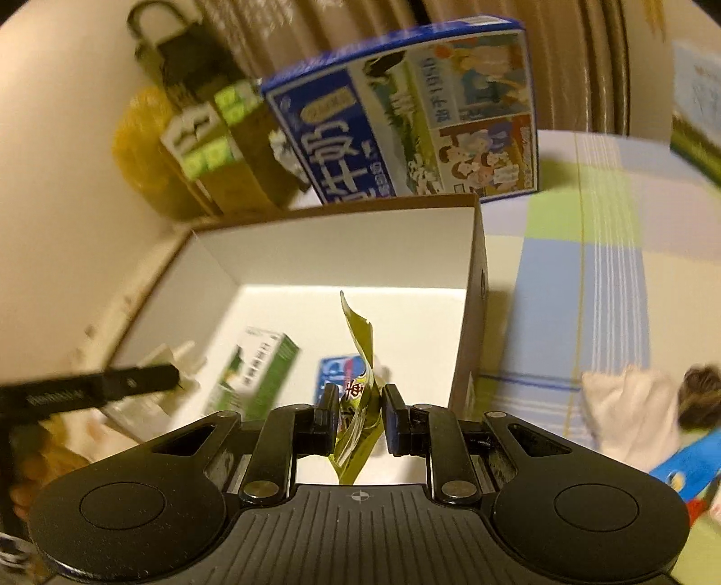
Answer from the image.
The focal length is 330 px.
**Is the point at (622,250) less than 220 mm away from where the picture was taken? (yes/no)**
no

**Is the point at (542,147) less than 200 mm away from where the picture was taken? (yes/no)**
no

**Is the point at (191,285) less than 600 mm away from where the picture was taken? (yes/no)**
yes

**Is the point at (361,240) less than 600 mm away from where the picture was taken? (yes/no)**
yes

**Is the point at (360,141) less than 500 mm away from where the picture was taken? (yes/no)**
yes

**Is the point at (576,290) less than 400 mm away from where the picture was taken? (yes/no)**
yes

